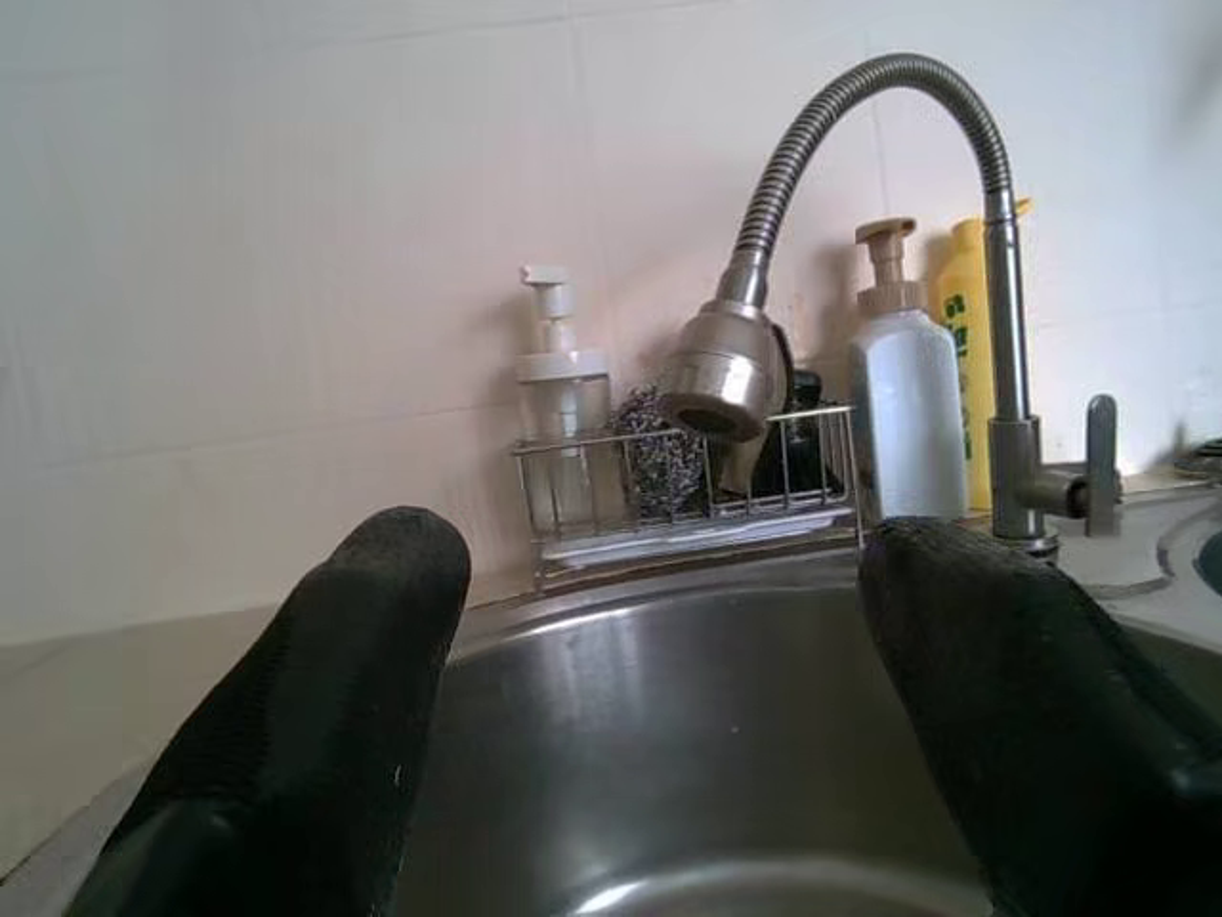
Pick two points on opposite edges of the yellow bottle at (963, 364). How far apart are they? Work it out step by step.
Real size: about 18.3 cm
Opposite edges: (953, 227), (974, 509)
Apparent size = sqrt((974 - 953)^2 + (509 - 227)^2) = 283 px
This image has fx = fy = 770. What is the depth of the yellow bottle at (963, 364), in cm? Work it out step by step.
Depth = focal length * real size / apparent size = 770 * 18.3 / 283 = 49.8 cm
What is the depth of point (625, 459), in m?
0.46
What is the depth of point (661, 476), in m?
0.46
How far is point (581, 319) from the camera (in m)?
0.51
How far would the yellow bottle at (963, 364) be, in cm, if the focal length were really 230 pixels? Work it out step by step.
Depth = focal length * real size / apparent size = 230 * 18.3 / 283 = 14.9 cm
